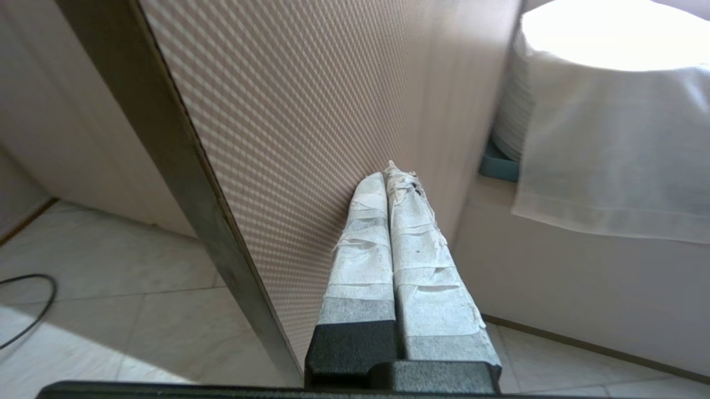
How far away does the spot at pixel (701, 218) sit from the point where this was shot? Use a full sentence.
Seen from the camera, the spot at pixel (701, 218) lies at a depth of 0.531 meters.
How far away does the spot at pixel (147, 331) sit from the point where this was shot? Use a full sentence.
Seen from the camera, the spot at pixel (147, 331) lies at a depth of 0.913 meters.
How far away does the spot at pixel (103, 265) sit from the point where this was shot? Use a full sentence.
Seen from the camera, the spot at pixel (103, 265) lies at a depth of 1.054 meters.
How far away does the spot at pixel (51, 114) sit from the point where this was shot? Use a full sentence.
Seen from the camera, the spot at pixel (51, 114) lies at a depth of 0.822 meters.
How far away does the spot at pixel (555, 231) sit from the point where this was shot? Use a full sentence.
Seen from the camera, the spot at pixel (555, 231) lies at a depth of 0.614 meters.
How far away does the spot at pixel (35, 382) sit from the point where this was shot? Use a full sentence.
Seen from the camera, the spot at pixel (35, 382) lies at a depth of 0.831 meters.
